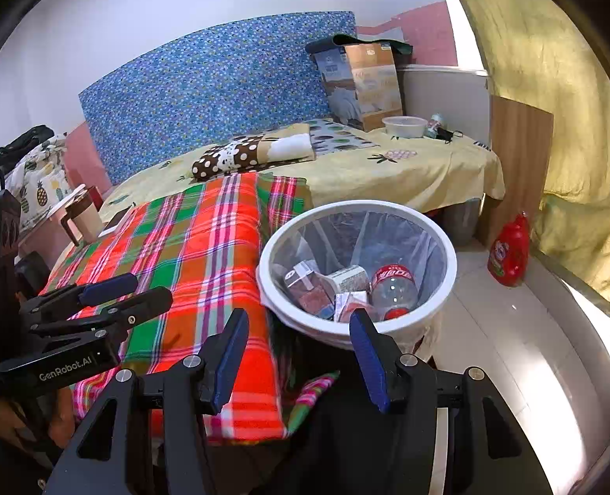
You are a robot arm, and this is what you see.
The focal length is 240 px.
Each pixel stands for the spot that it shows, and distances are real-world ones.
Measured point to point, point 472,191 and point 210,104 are 1466 mm apart.
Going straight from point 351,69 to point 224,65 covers 771 mm.
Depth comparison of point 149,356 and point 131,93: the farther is point 131,93.
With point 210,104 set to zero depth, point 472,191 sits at -523 mm.
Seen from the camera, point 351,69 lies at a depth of 925 mm.
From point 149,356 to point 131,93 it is 1670 mm.
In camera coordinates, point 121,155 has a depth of 1210 mm.
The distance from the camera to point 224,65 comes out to 1105 mm.
